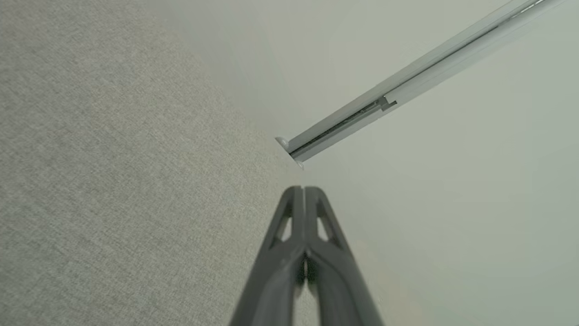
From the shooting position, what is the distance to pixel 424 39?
0.674 meters

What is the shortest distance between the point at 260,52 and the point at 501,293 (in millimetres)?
1027

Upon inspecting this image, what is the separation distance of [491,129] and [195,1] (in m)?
0.694

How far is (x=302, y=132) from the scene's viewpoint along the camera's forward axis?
2.686 feet

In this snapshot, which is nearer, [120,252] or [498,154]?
[120,252]

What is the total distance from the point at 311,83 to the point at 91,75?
21.61 inches

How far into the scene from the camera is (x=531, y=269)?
944 millimetres

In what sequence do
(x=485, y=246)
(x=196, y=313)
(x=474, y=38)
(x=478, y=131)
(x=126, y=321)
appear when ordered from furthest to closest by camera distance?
(x=485, y=246), (x=478, y=131), (x=474, y=38), (x=196, y=313), (x=126, y=321)

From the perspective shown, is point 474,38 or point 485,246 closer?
point 474,38

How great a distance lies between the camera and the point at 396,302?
52.3 cm

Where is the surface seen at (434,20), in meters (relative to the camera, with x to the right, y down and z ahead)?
(0.289, -0.285, 0.654)

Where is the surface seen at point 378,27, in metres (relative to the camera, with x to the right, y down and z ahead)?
(0.180, -0.274, 0.674)

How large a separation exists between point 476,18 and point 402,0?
0.505 feet

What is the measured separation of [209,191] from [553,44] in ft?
2.416

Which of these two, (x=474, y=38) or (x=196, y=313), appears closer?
(x=196, y=313)

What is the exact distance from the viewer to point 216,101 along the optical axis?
388 mm

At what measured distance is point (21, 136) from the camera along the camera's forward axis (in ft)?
0.612

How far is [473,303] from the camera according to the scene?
3.430ft

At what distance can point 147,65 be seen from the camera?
312 millimetres

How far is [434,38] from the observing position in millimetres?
671

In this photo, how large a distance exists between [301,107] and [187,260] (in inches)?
23.51

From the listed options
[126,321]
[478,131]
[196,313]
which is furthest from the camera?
[478,131]

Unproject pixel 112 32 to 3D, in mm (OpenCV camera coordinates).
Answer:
(-151, -112, 298)
